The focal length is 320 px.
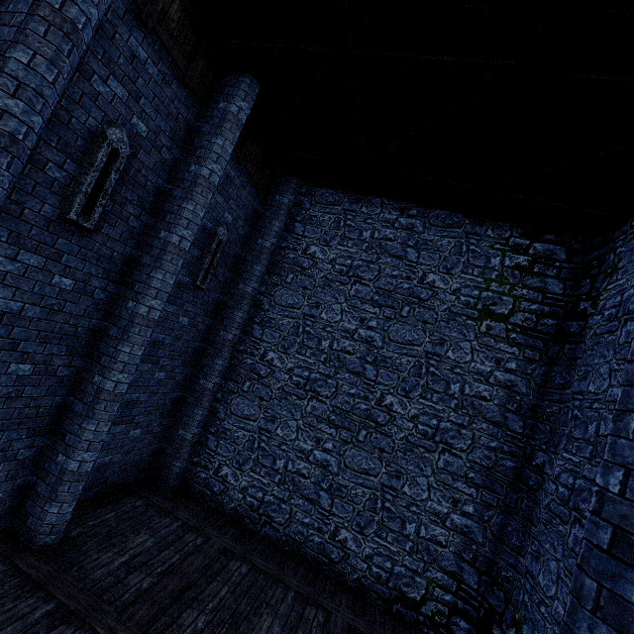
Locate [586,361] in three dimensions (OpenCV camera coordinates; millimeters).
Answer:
(5482, 895, 6438)

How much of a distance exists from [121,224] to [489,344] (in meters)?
8.57

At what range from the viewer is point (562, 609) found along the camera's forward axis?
190 inches

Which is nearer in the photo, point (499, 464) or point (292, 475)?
point (499, 464)

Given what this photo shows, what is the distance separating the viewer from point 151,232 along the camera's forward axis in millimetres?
6332

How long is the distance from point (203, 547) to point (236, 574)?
3.08ft

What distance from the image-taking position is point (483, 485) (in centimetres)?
738

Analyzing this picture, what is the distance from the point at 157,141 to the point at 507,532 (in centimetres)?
1074

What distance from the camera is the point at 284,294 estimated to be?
9.52 meters

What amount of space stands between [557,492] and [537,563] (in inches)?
51.5

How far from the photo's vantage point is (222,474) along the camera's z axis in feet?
28.9

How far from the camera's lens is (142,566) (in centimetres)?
598

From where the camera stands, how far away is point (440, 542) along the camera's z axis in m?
7.34

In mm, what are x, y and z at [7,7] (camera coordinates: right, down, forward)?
(-3525, -3525, 3609)

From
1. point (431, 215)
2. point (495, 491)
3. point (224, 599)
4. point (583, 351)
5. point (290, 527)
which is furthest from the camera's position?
point (431, 215)

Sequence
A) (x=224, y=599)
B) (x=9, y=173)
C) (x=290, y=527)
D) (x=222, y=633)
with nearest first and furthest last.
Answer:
(x=9, y=173), (x=222, y=633), (x=224, y=599), (x=290, y=527)

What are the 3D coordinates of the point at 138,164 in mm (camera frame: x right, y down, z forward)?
(-3257, -2769, 5773)

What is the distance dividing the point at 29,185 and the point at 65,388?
11.5 ft

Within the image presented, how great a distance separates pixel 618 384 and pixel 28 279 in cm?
952

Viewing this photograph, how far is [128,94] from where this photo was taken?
17.2 ft

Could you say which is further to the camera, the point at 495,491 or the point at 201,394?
the point at 201,394

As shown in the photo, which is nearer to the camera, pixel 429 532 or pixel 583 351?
pixel 583 351

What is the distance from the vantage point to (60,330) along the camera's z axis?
5422 millimetres
